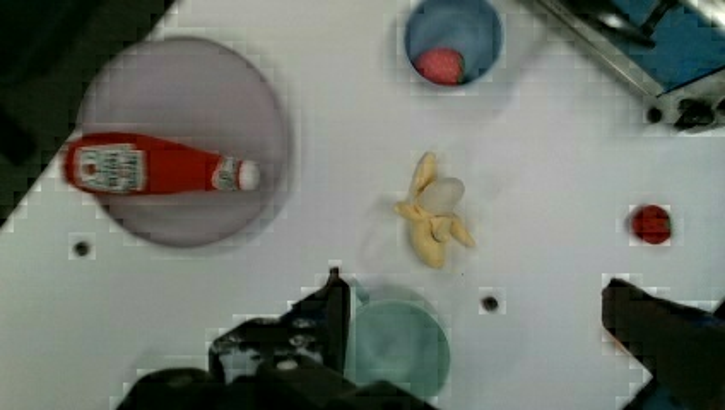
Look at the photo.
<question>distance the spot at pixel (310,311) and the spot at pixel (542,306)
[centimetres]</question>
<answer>56.2 centimetres</answer>
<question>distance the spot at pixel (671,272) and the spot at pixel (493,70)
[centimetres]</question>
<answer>32.8 centimetres</answer>
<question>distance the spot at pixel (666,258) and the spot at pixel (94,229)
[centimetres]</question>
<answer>67.2 centimetres</answer>
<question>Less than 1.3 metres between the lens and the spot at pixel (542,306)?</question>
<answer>yes</answer>
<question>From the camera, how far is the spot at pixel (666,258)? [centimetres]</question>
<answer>64.6 centimetres</answer>
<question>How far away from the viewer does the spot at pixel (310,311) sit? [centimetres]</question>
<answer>12.8 centimetres</answer>
